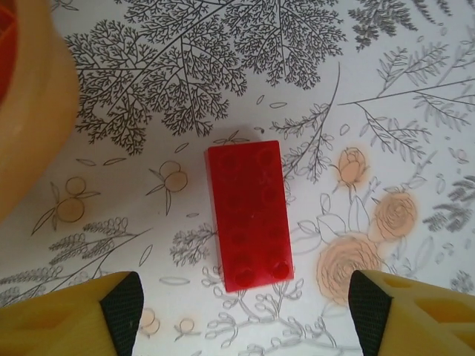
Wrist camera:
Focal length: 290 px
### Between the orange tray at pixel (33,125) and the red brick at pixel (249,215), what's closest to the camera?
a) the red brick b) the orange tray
b)

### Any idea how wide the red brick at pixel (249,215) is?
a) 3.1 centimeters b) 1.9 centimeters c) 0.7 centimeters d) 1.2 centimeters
a)

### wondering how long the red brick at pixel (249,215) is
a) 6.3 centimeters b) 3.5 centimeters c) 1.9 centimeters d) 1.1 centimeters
a)

